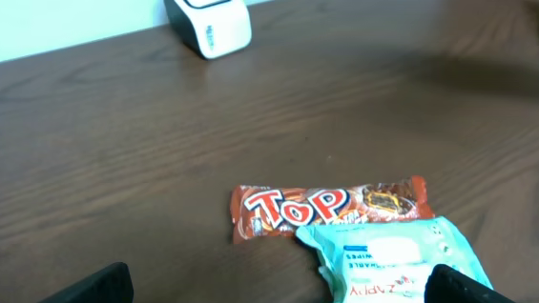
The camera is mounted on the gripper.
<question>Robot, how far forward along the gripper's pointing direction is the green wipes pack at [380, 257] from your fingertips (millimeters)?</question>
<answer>92 mm</answer>
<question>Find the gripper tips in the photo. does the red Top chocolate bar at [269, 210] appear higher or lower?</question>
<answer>Higher</answer>
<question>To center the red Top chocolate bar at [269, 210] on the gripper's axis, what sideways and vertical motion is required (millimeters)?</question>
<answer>Left: 5 mm; down: 69 mm</answer>
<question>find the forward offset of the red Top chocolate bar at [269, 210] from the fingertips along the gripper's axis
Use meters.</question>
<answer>0.146 m</answer>
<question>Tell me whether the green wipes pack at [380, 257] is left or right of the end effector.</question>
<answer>Right</answer>
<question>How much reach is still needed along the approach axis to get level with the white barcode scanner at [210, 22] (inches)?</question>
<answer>15.2 in</answer>
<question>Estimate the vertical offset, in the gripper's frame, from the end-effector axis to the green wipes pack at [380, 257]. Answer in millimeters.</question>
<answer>Down: 72 mm</answer>
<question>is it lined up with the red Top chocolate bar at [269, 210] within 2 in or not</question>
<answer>No</answer>
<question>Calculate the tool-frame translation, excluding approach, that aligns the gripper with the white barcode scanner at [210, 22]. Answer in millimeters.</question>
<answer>Left: 89 mm; up: 71 mm</answer>
